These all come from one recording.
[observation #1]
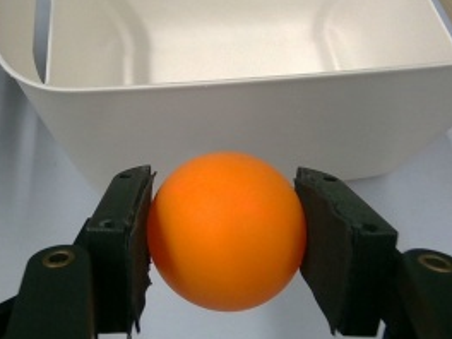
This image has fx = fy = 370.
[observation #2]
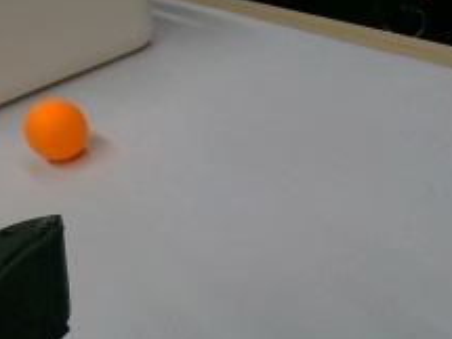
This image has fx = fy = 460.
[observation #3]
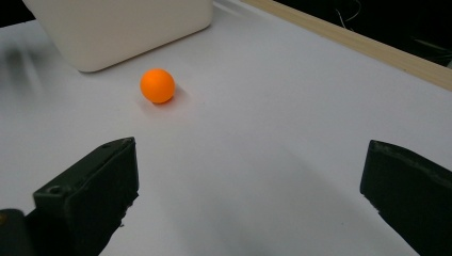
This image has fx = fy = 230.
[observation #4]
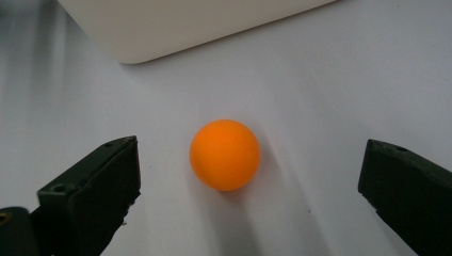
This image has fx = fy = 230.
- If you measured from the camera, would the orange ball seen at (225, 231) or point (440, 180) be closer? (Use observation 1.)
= orange ball seen at (225, 231)
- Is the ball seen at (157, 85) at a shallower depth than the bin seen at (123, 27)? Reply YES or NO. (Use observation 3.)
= YES
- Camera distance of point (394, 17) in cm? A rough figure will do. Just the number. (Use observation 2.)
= 139
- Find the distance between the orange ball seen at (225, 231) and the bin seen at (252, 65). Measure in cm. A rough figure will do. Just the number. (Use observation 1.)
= 29
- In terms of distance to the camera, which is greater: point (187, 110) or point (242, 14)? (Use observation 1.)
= point (242, 14)
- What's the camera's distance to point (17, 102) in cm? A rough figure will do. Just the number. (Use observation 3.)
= 29
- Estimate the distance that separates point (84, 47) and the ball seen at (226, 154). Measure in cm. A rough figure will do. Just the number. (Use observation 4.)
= 19
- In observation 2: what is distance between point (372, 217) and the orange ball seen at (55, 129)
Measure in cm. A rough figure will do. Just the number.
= 20
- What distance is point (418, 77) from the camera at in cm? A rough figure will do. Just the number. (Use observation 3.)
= 31
